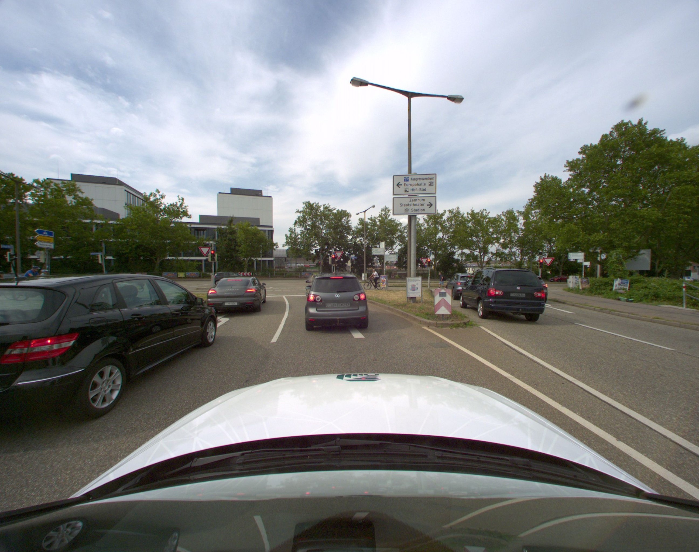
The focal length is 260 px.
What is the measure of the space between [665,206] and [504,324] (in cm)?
4172

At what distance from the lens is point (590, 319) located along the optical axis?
921cm

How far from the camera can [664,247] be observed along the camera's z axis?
37.2 metres

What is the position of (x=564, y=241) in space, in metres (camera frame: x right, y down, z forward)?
(27.33, -4.29, 34.03)

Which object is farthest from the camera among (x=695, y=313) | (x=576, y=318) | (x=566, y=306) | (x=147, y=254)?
(x=147, y=254)

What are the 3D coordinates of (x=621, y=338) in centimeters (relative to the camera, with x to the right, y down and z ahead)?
(649, 153, 635)

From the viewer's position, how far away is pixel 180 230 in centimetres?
4051

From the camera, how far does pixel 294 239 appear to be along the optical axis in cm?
4482

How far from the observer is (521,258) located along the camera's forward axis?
60.6 metres

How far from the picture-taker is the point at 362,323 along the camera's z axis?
7.01 meters

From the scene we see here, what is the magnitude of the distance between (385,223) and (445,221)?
42.7 feet

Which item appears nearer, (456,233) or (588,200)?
(588,200)

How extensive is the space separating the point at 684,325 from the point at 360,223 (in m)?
40.7

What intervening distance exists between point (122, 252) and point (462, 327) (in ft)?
144

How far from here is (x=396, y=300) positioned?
484 inches

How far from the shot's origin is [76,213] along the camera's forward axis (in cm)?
3534

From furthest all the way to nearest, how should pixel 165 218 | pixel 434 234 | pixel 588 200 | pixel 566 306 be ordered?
pixel 434 234 > pixel 165 218 > pixel 588 200 > pixel 566 306

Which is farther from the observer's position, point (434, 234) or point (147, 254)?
point (434, 234)

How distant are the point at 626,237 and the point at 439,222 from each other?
26219mm

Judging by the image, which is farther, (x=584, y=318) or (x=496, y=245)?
(x=496, y=245)

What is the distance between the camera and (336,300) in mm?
6782

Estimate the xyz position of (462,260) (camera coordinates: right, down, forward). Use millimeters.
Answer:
(23430, -2954, 56715)

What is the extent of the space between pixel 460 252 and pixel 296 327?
5638 centimetres
